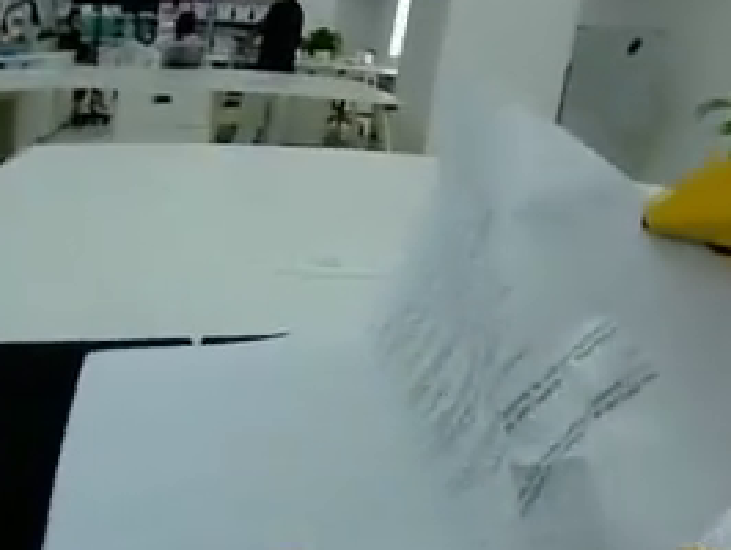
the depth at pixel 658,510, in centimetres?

13.3 centimetres.

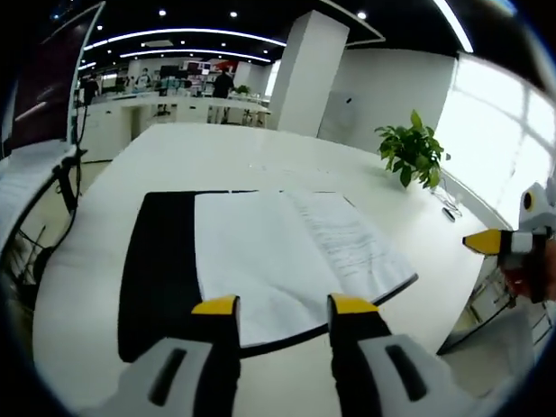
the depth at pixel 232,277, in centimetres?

22.9 centimetres.

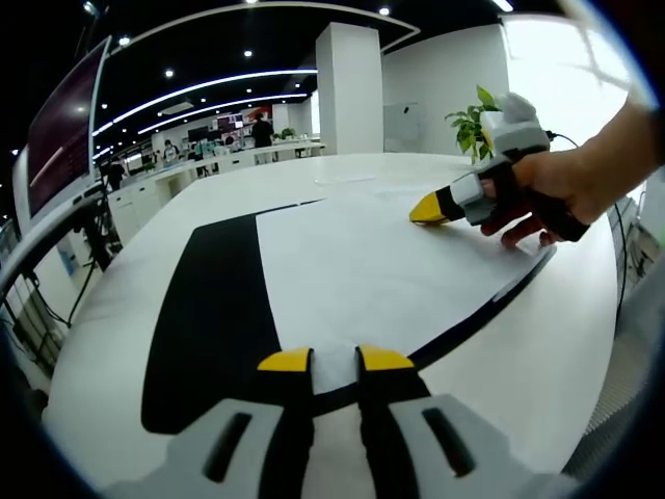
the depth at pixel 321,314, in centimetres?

14.9 centimetres.

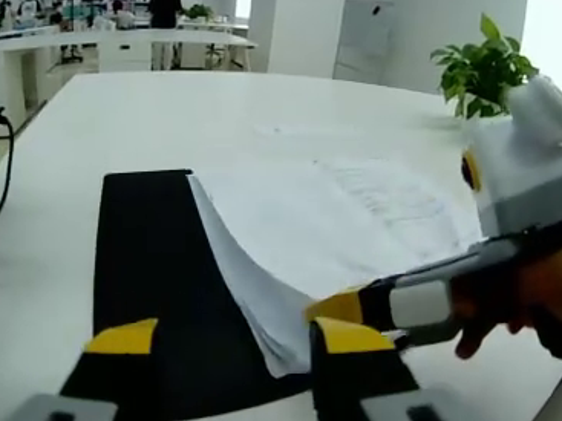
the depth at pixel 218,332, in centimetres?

22.6 centimetres.

